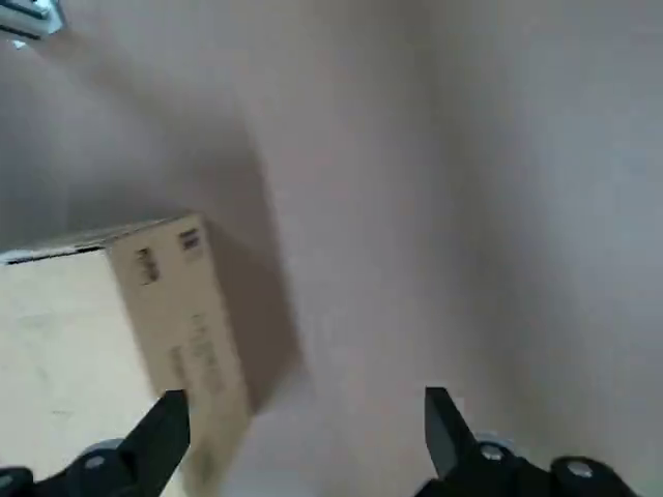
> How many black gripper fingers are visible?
There are two black gripper fingers.
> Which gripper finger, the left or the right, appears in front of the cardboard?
The left one
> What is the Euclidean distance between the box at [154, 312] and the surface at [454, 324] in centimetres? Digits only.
38.4
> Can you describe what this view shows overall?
A cardboard box with dark printed markings sits at the left against a plain, greyish surface, casting a shadow to its right. Two black gripper fingers reach in from the bottom edge, and part of a metallic-looking object shows in the top left corner.
